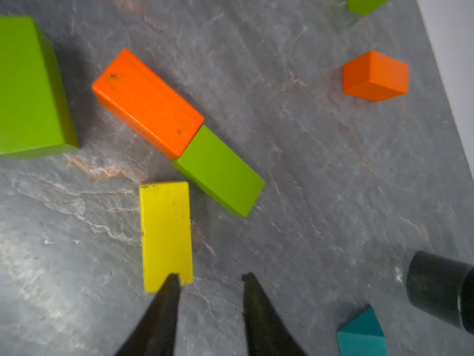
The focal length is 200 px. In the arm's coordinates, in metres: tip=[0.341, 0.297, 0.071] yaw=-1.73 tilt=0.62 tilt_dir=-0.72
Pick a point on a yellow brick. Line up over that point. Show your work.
Yellow brick: pixel (166, 234)
Going straight down, the gripper lands at: (191, 263)
Gap right in the image ~ -0.015 m
Gap up in the image ~ 0.018 m
Image right, in the arm's axes = (cos(yaw), sin(yaw)) = (cos(-1.73), sin(-1.73)) = (-0.159, -0.987)
Image up, in the arm's axes = (-sin(yaw), cos(yaw)) = (0.987, -0.159)
Move = gap right * image right + gap up * image up = -0.015 * (-0.159, -0.987) + 0.018 * (0.987, -0.159) = (0.020, 0.012) m
Target = tip + move = (0.341, 0.297) + (0.020, 0.012) = (0.361, 0.309) m
Length of the move = sqrt(0.020**2 + 0.012**2) = 0.023 m
Lined up to begin with (within 0.02 m)? 0.023 >= 0.02, so no
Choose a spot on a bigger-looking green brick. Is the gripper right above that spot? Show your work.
Bigger-looking green brick: pixel (15, 83)
Going straight down, the gripper lands at: (191, 263)
Gap right in the image ~ -0.089 m
Gap up in the image ~ 0.090 m
Image right, in the arm's axes = (cos(yaw), sin(yaw)) = (cos(-1.73), sin(-1.73)) = (-0.159, -0.987)
Image up, in the arm's axes = (-sin(yaw), cos(yaw)) = (0.987, -0.159)
Move = gap right * image right + gap up * image up = -0.089 * (-0.159, -0.987) + 0.090 * (0.987, -0.159) = (0.103, 0.074) m
Target = tip + move = (0.341, 0.297) + (0.103, 0.074) = (0.444, 0.371) m
Length of the move = sqrt(0.103**2 + 0.074**2) = 0.127 m
Lined up (within 0.02 m)? 0.127 >= 0.02, so no
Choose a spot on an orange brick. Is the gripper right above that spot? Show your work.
Orange brick: pixel (147, 101)
Going straight down, the gripper lands at: (191, 263)
Gap right in the image ~ -0.028 m
Gap up in the image ~ 0.091 m
Image right, in the arm's axes = (cos(yaw), sin(yaw)) = (cos(-1.73), sin(-1.73)) = (-0.159, -0.987)
Image up, in the arm's axes = (-sin(yaw), cos(yaw)) = (0.987, -0.159)
Move = gap right * image right + gap up * image up = -0.028 * (-0.159, -0.987) + 0.091 * (0.987, -0.159) = (0.094, 0.013) m
Target = tip + move = (0.341, 0.297) + (0.094, 0.013) = (0.435, 0.310) m
Length of the move = sqrt(0.094**2 + 0.013**2) = 0.095 m
Lined up (within 0.02 m)? 0.095 >= 0.02, so no
